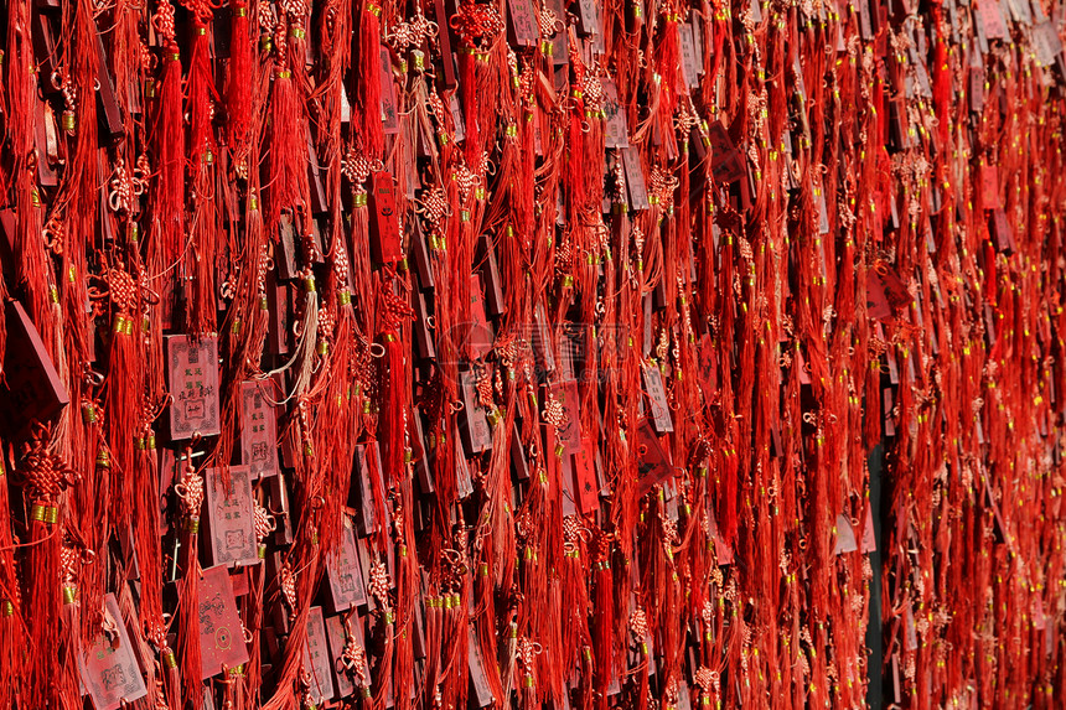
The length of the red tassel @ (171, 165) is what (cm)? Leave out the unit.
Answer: 19.7
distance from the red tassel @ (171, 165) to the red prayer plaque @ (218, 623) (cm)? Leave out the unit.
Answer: 35.5
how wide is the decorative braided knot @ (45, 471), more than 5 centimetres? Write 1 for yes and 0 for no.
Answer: 0
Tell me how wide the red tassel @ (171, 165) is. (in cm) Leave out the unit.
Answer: 2.0
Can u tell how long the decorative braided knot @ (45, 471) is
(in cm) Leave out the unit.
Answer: 5.2
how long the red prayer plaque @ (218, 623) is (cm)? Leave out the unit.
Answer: 8.2
